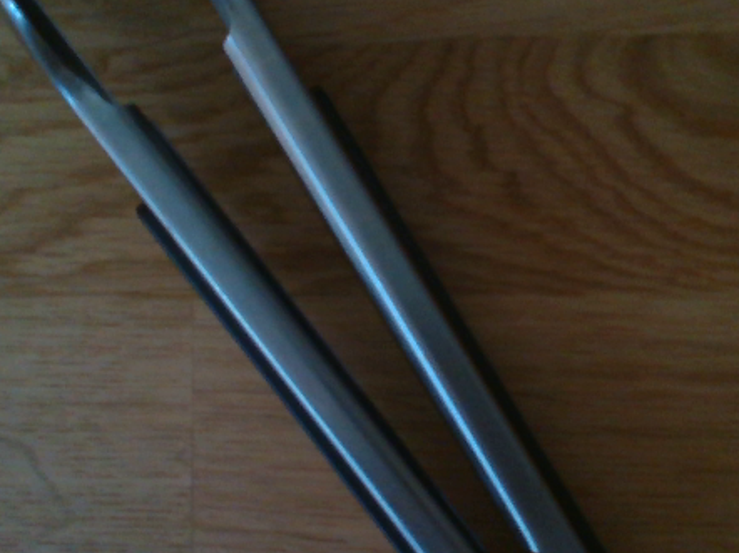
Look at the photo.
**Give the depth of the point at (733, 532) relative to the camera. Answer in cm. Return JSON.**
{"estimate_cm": 19.4}

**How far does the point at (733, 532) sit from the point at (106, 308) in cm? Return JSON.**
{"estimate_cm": 12.9}

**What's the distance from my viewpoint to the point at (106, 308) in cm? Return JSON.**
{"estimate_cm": 20.3}

